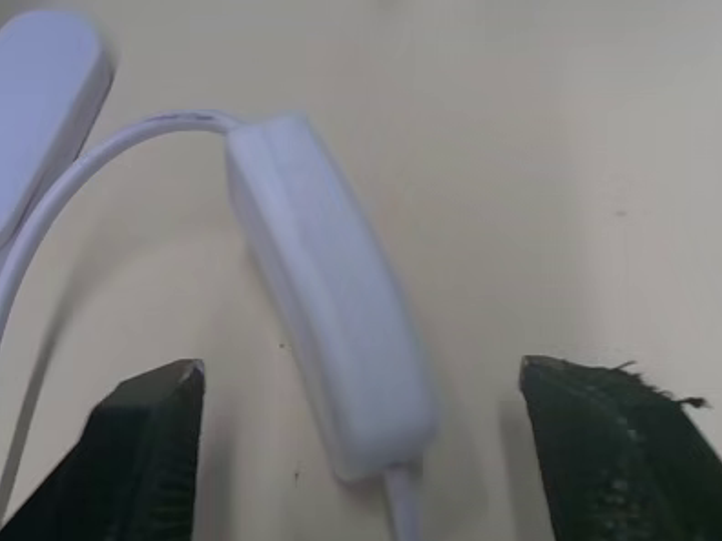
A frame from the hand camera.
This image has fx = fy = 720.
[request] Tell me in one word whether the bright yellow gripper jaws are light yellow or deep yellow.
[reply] Black
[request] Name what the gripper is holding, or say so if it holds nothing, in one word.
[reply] Nothing
[request] Is the spot at (330, 319) less than 2 in from the camera? True or false?
[reply] false
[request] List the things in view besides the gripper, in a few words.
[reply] white block with cord, rounded white object, pale surface
